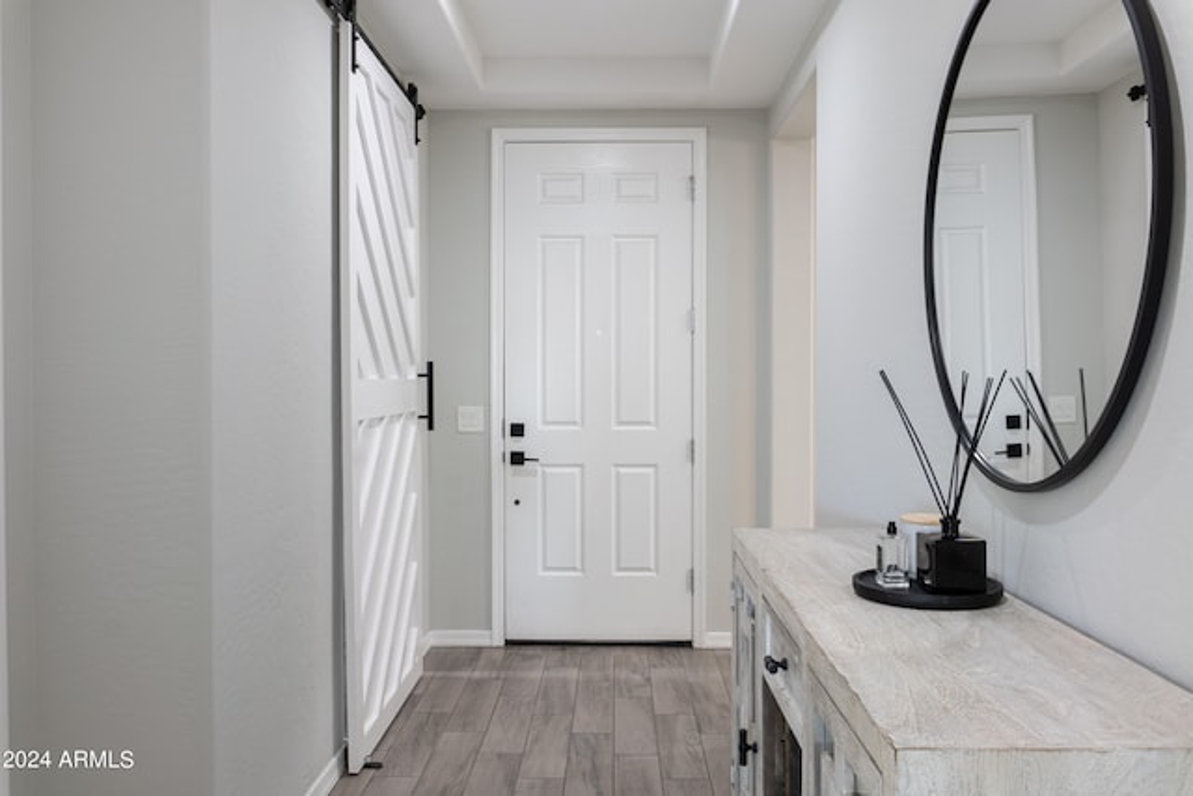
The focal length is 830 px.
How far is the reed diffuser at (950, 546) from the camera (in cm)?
139.7
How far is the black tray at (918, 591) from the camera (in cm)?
138.0
